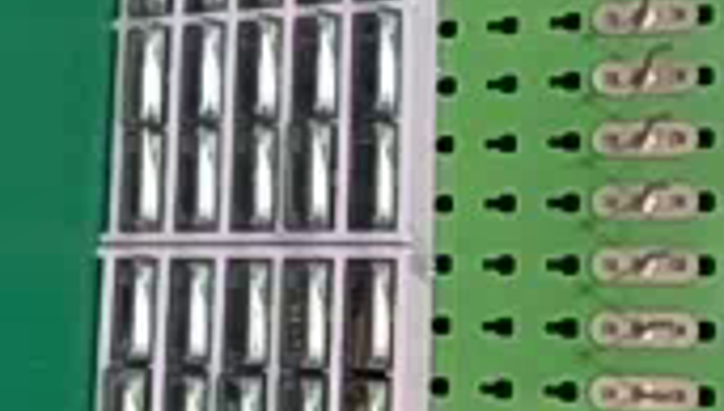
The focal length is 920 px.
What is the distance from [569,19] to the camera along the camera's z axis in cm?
78.4

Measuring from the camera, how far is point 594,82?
0.760 m

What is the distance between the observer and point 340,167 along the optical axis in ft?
2.039

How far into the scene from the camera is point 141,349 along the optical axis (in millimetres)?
628

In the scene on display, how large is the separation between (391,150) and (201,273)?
0.155m

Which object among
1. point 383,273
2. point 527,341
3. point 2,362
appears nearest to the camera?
point 2,362

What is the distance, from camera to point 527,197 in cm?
75.1

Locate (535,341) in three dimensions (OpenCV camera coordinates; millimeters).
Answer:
(136, 108, 727)

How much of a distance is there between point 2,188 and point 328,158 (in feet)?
0.698

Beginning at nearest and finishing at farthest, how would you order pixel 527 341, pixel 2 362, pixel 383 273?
pixel 2 362 < pixel 383 273 < pixel 527 341

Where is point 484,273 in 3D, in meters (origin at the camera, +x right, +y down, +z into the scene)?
(0.097, 0.056, 0.744)

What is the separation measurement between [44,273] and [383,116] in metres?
0.246

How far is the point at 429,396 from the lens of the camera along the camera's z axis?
2.408ft

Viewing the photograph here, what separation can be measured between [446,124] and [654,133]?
0.162 m

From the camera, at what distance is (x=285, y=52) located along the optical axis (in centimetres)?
64.6

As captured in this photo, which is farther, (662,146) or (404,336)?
(662,146)

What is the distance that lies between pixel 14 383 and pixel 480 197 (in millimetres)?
395

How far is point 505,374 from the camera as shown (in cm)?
72.6

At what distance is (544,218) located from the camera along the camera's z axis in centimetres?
74.6

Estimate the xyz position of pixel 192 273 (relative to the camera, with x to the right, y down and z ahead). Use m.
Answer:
(-0.119, 0.048, 0.634)

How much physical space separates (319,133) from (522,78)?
0.222 metres

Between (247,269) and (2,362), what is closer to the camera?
(2,362)
